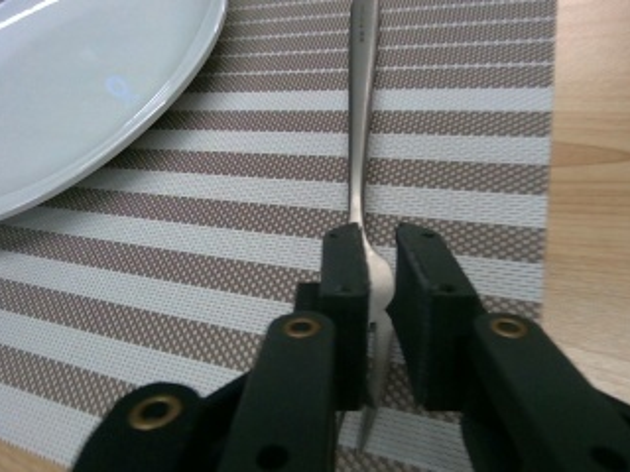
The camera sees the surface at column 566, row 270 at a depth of 4.4 in.
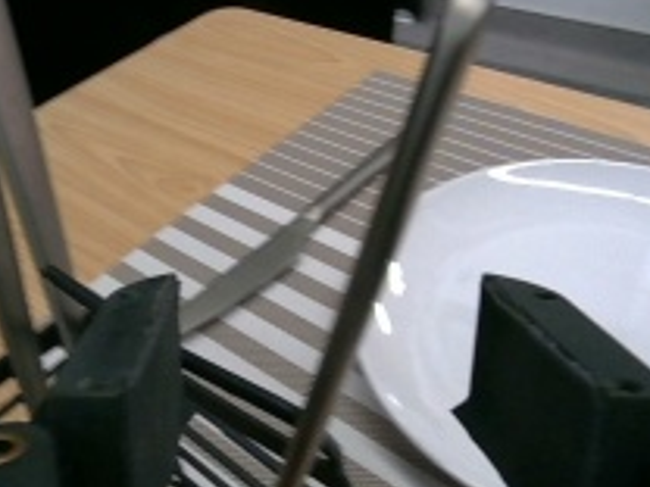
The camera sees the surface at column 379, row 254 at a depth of 2.9 in.
